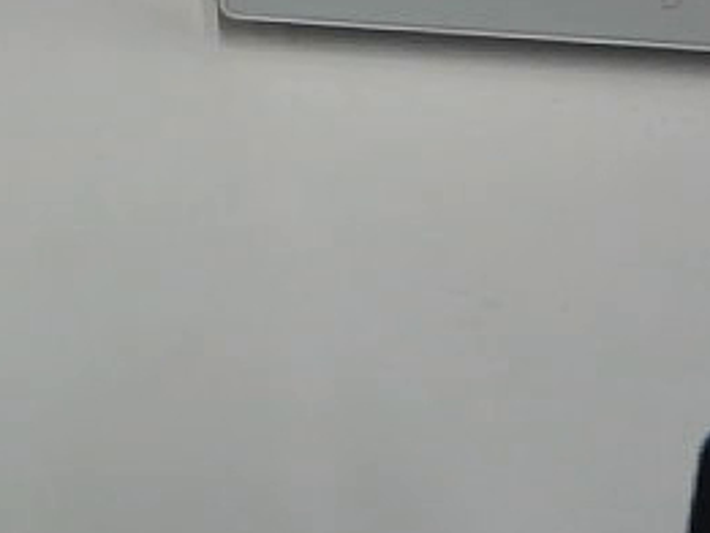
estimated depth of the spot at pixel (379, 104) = 50.2 cm
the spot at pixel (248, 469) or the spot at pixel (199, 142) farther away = the spot at pixel (199, 142)
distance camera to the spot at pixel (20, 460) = 38.7 cm
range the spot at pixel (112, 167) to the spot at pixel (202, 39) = 7.6 cm
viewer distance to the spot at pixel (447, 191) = 47.9 cm
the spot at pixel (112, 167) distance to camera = 46.3 cm
